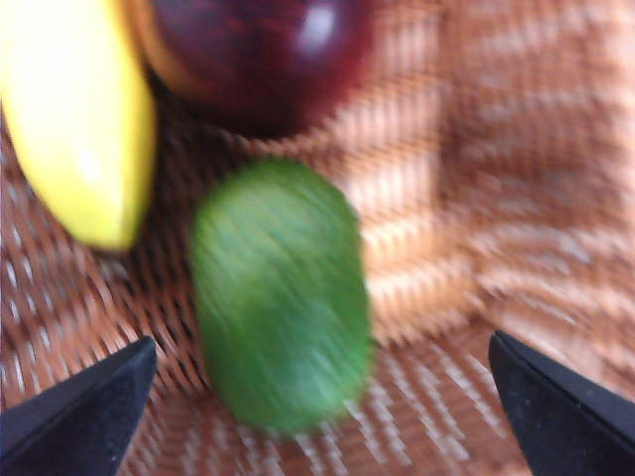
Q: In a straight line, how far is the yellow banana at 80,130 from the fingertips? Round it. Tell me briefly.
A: I estimate 9 centimetres.
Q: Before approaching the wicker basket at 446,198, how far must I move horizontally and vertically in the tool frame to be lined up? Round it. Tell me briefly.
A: Shift 5 centimetres right and 2 centimetres up.
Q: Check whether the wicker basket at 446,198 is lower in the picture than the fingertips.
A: No.
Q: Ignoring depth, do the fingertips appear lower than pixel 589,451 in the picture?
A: No.
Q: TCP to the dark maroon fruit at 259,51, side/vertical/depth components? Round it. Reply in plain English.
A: 2 centimetres left, 8 centimetres up and 1 centimetre forward in the hand's frame.
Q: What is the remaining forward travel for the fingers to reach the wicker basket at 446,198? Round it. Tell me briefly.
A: Estimated 7 centimetres.
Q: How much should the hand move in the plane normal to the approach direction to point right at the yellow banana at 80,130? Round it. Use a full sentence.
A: It's 7 centimetres left and 6 centimetres up in the gripper's frame.
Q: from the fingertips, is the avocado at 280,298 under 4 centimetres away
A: Yes
